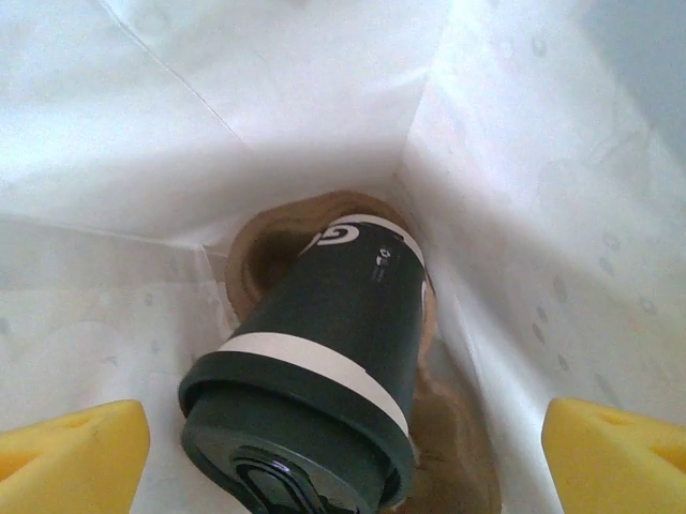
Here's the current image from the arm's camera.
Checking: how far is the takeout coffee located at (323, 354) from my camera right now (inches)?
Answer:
5.2 inches.
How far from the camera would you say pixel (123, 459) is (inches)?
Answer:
3.3 inches.
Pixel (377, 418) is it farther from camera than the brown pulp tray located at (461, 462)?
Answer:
No.
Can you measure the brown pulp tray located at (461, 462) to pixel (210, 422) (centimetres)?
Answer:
16.9 centimetres.
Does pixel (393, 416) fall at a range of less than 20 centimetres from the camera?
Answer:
Yes.
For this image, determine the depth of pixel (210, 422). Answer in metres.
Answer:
0.122 metres.
